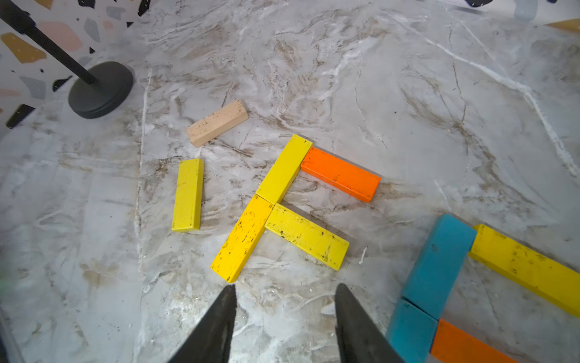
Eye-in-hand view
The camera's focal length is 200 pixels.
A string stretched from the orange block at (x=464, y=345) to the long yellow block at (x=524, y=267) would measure 3.4 in.
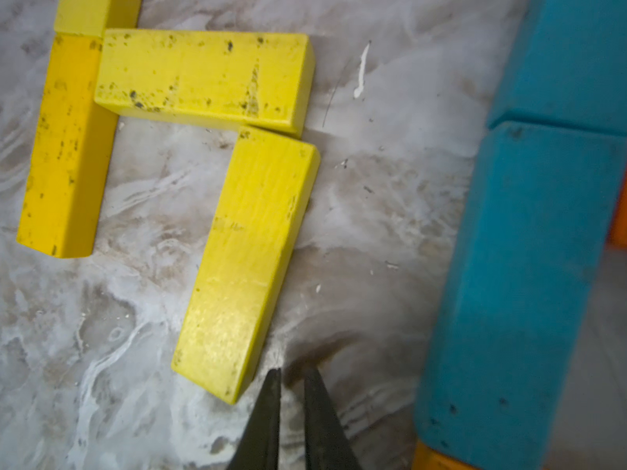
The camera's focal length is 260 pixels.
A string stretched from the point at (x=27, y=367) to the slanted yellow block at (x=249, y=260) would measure 5.7 in.
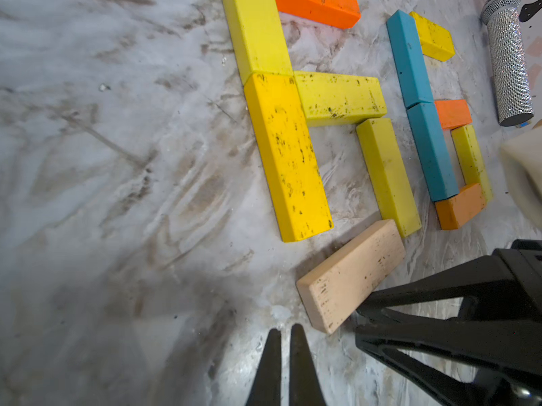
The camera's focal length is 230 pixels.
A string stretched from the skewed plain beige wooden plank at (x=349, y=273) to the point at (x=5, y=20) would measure 7.2 in.
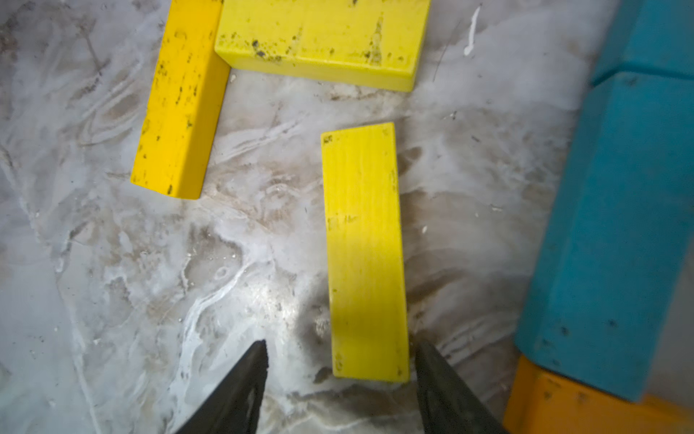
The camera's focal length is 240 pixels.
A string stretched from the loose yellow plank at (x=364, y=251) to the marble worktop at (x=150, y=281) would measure 4.8 in.
